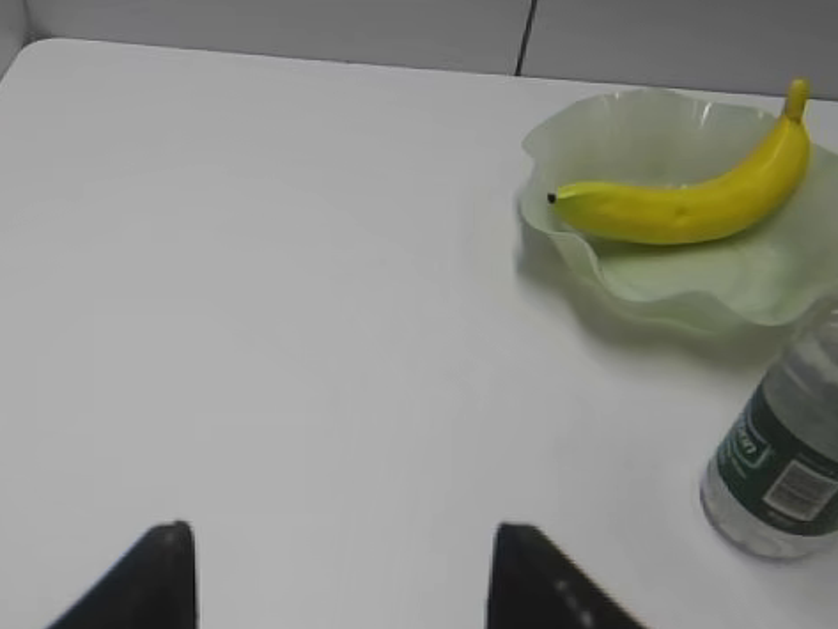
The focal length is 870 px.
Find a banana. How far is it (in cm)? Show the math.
Location: (716, 208)
Edge pixels: (592, 235), (808, 137)
Span in pixels = √((808 - 592)² + (235 - 137)²) = 237 px
Physical span ≈ 15.2 cm
Distance = focal length × physical span / span in pixels = 870 × 15.2 / 237 = 55.8 cm
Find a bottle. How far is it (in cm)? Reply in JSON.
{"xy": [799, 463], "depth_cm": 35.6}
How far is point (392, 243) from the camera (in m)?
0.55
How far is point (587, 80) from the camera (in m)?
0.70
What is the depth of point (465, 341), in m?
0.49
